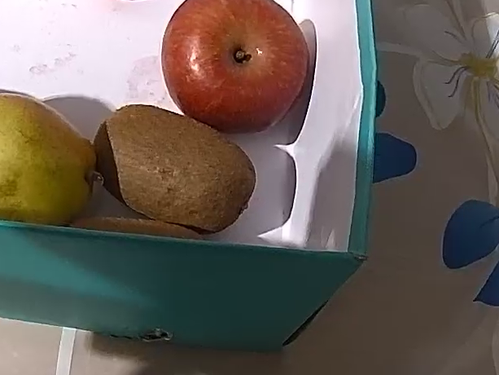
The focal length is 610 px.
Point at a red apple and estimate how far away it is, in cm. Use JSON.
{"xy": [232, 50], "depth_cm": 24.2}
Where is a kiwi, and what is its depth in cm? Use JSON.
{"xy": [164, 163], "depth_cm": 23.5}
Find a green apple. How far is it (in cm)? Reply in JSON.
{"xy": [10, 160], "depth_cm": 20.4}
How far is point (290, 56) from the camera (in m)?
0.247
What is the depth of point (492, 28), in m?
0.347
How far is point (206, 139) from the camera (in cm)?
24.0
